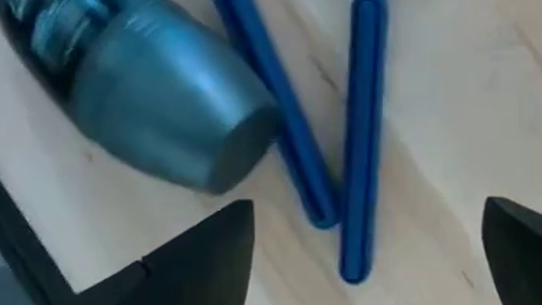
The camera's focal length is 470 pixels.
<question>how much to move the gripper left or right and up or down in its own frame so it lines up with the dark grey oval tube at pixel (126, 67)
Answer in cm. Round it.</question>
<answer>6 cm left; 3 cm up</answer>
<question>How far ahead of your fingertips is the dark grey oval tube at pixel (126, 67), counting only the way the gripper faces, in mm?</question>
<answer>roughly 24 mm</answer>
